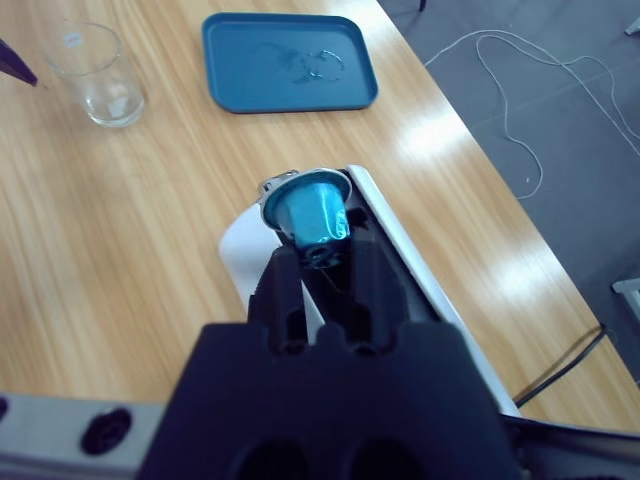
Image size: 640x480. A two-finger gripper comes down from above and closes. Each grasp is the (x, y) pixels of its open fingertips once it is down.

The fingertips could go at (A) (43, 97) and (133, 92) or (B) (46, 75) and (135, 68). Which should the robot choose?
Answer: B

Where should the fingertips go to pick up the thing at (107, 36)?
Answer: [[54, 81], [125, 47]]

